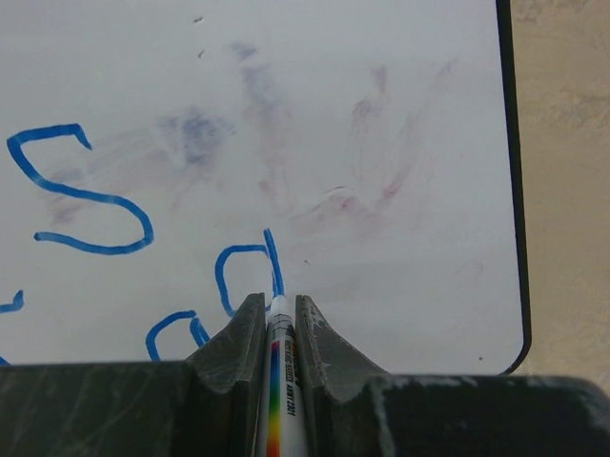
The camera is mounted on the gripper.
the point at (133, 274) depth:
6.2 inches
the point at (381, 216) depth:
7.2 inches
the point at (329, 332) depth:
4.1 inches
the point at (125, 29) depth:
4.8 inches
the point at (520, 31) depth:
14.7 inches
the point at (344, 336) depth:
8.1 inches
